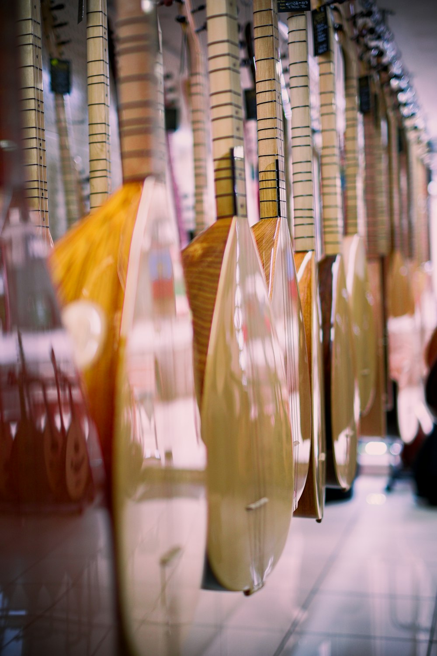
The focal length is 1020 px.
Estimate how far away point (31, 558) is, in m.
1.051
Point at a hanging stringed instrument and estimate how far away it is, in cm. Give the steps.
Location: (153, 372)
Endpoints: (139, 0), (162, 652)
Apparent size = √((162 − 139)² + (652 − 0)²) = 652 px
Physical size ≈ 72.8 cm
Distance from the camera = focal length × physical size ÷ apparent size = 1020 × 72.8 ÷ 652 = 113.9 cm
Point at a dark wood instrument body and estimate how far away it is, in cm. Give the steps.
Location: (317, 388)
Endpoints: (310, 252), (317, 520)
Apparent size = √((317 − 310)² + (520 − 252)²) = 268 px
Physical size ≈ 40.0 cm
Distance from the camera = focal length × physical size ÷ apparent size = 1020 × 40.0 ÷ 268 = 152.2 cm
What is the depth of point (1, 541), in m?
1.052
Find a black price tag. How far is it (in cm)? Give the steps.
Location: (320, 31)
Endpoints: (321, 5), (321, 54)
Apparent size = 54 − 5 = 49 px
Physical size ≈ 8.2 cm
Distance from the camera = focal length × physical size ÷ apparent size = 1020 × 8.2 ÷ 49 = 170.7 cm
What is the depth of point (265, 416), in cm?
131.7
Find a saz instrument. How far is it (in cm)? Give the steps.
Location: (307, 260)
Endpoints: (295, 12), (319, 520)
Apparent size = √((319 − 295)² + (520 − 12)²) = 509 px
Physical size ≈ 77.5 cm
Distance from the camera = focal length × physical size ÷ apparent size = 1020 × 77.5 ÷ 509 = 155.3 cm
